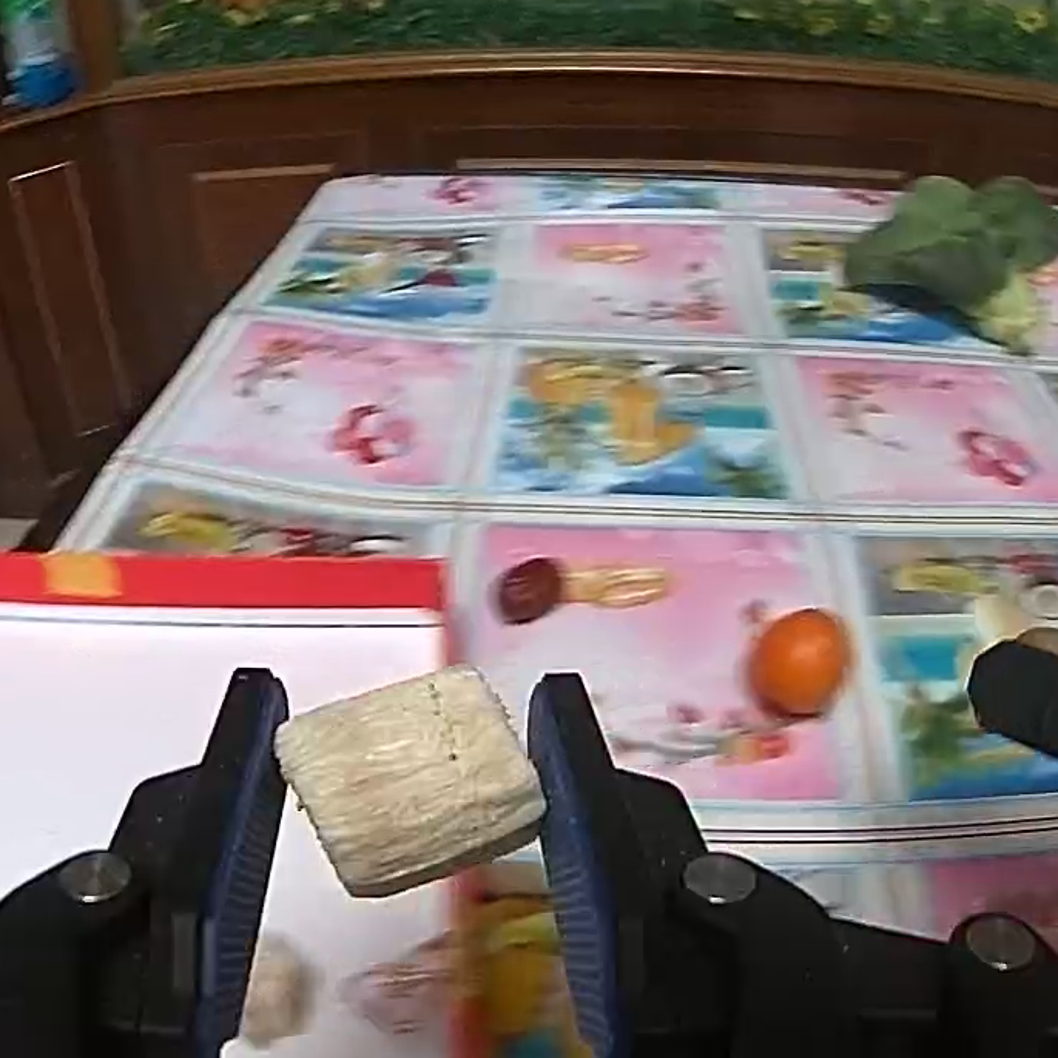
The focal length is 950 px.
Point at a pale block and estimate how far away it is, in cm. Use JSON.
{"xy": [412, 782], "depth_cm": 10.2}
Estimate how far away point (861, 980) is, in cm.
6.5
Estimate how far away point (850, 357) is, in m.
0.467
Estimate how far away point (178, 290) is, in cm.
156.0
